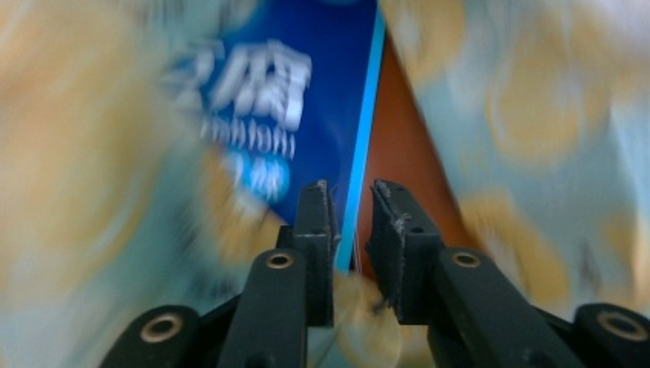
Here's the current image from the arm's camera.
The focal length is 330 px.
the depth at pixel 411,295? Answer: 77 mm
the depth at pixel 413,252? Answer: 75 mm
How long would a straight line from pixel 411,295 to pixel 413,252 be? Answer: 11 mm
